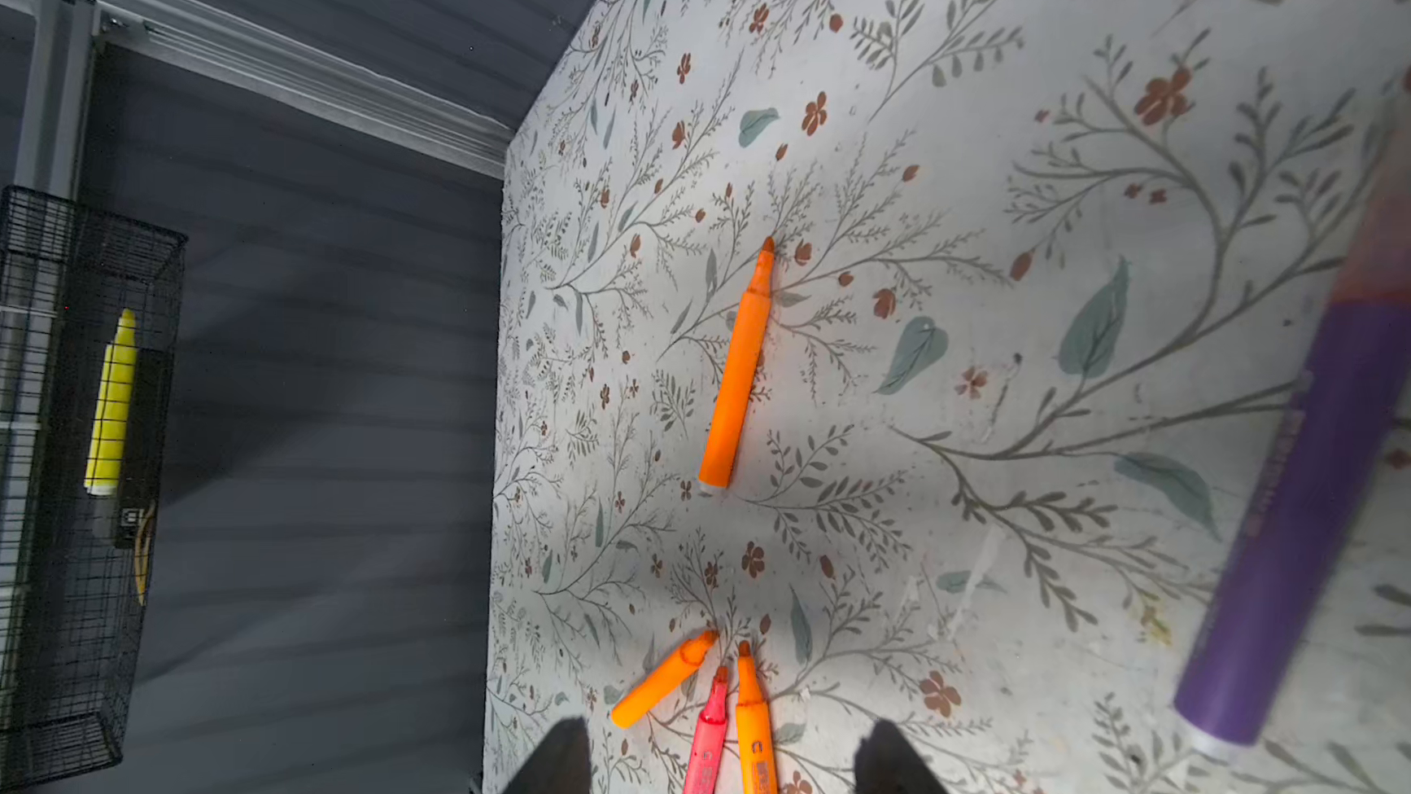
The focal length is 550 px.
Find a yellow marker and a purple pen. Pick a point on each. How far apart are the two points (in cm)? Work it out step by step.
Yellow marker: pixel (106, 448), depth ≈ 37.8 cm
Purple pen: pixel (1369, 333), depth ≈ 11.0 cm
Gap across the image ≈ 56.0 cm
Depth gap = 37.8 − 11.0 = 26.8 cm
Distance = √(gap across the image² + depth gap²) = √(56.0² + 26.8²) = 62.1 cm
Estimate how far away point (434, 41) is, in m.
0.58
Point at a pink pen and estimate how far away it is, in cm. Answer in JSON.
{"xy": [714, 720], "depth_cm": 27.4}
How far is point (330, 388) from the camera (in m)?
0.59
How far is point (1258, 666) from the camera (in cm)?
12.0
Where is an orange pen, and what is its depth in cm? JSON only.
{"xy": [730, 411], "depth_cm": 27.5}
